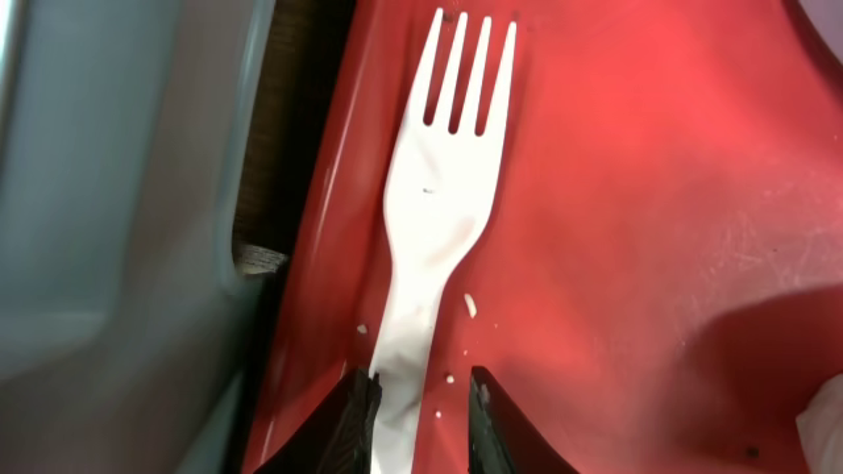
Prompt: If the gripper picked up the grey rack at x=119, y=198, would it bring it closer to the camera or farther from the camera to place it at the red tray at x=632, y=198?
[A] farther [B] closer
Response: A

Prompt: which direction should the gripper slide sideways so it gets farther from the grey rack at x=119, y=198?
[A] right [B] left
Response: A

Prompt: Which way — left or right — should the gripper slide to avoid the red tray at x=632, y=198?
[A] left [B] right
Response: A

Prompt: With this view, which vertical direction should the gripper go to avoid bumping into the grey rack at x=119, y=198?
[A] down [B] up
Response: A

